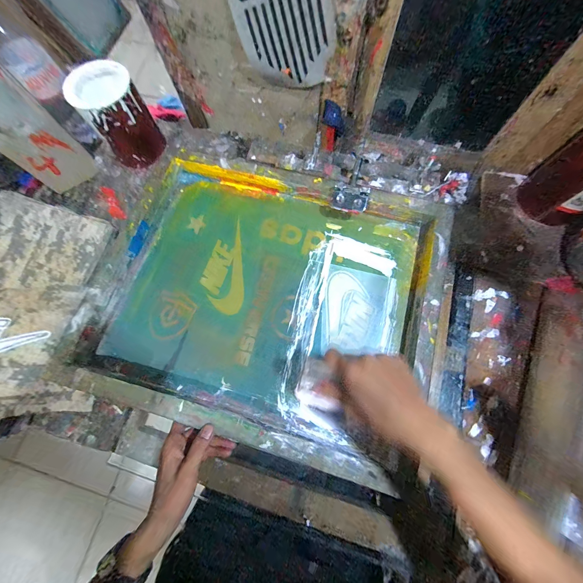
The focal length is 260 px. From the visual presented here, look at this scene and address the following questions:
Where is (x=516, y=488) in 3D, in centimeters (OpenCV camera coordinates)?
(30.7, 27.0, 36.1)

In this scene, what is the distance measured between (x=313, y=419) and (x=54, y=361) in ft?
1.37

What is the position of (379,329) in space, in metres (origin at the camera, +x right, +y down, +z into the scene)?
(0.152, 0.064, 0.453)

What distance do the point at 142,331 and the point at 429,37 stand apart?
80.2 cm

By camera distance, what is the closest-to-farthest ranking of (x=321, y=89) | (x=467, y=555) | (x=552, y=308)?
(x=467, y=555) → (x=552, y=308) → (x=321, y=89)

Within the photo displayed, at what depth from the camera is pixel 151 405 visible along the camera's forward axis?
0.39 m

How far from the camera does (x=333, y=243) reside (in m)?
0.50

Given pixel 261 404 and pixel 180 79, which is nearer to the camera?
pixel 261 404

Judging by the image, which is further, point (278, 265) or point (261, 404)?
point (278, 265)

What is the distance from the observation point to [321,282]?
0.48 meters

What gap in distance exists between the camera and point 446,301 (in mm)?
472

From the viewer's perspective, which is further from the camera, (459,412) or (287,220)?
(287,220)

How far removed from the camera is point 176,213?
1.725 ft

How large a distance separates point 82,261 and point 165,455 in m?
0.35

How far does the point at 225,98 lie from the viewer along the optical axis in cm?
59.7

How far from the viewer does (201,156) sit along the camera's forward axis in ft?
1.71

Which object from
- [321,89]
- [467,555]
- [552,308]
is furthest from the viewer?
[321,89]

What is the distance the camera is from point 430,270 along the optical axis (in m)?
0.44

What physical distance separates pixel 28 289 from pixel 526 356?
84.1 cm

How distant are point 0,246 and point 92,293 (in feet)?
0.66

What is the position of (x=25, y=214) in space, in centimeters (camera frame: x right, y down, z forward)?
(-47.8, -13.9, 47.4)

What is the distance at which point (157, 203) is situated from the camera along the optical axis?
50.7 cm

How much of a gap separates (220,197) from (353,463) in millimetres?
513
